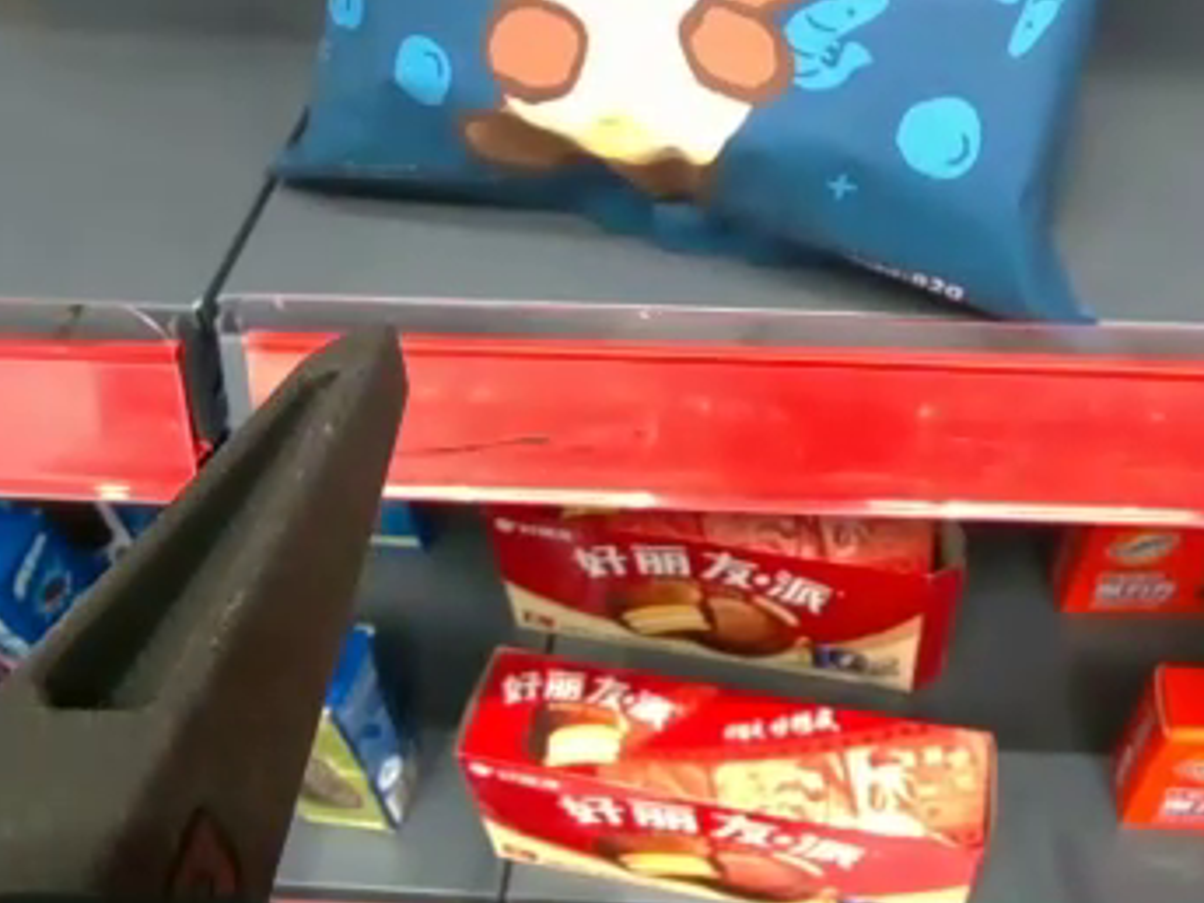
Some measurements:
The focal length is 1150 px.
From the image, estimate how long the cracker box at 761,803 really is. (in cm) 22.7 centimetres
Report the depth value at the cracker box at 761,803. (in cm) 48.2 centimetres
